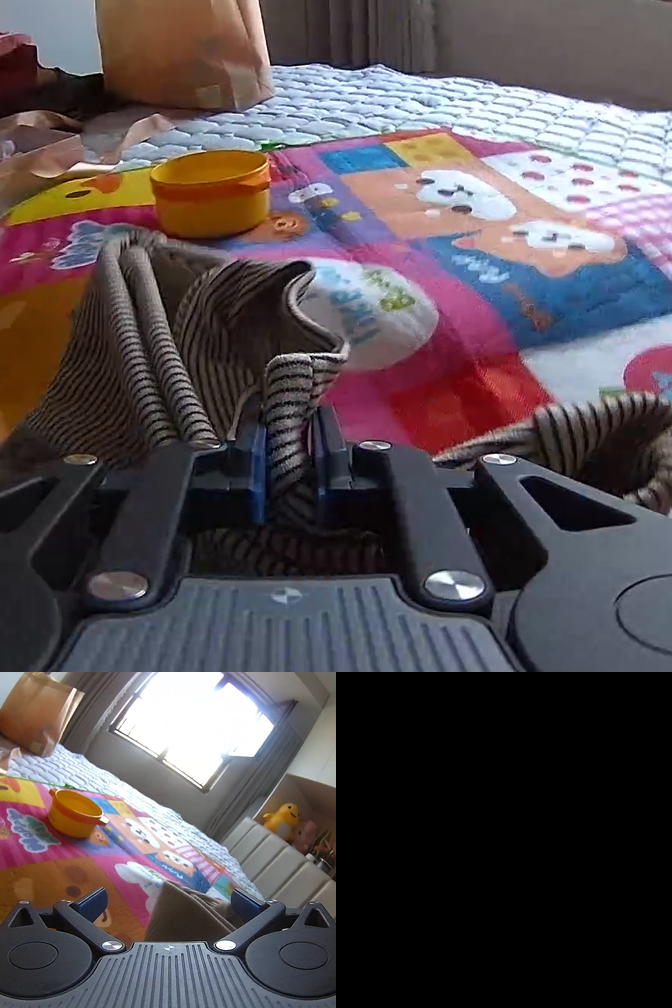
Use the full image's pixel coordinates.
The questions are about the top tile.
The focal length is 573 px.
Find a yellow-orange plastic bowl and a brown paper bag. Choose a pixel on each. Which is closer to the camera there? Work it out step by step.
Yellow-orange plastic bowl: at (212, 194), depth ≈ 53.5 cm
Brown paper bag: at (181, 26), depth ≈ 97.8 cm
Comparison: 53.5 < 97.8
Closer: yellow-orange plastic bowl
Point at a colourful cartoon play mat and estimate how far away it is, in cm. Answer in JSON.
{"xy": [549, 255], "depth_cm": 45.8}
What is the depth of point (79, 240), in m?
0.577
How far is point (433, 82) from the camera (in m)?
1.215
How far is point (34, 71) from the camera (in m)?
1.113
